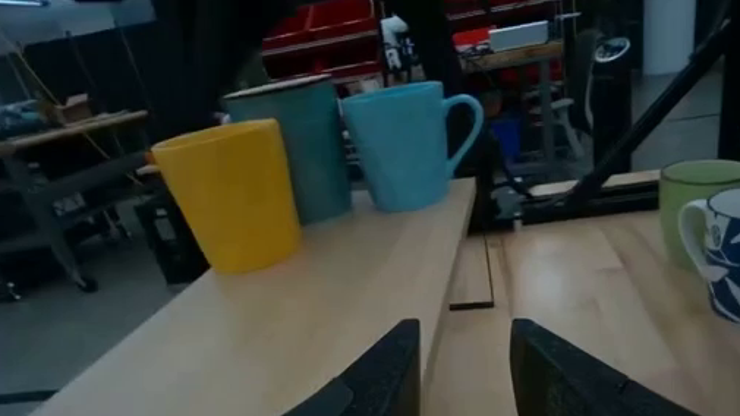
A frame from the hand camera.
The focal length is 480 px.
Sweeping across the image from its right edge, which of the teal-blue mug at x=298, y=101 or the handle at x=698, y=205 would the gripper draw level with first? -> the handle
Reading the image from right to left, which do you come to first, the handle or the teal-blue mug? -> the handle
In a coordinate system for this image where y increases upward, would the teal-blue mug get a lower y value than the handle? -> no
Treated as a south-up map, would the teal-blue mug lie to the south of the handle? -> yes
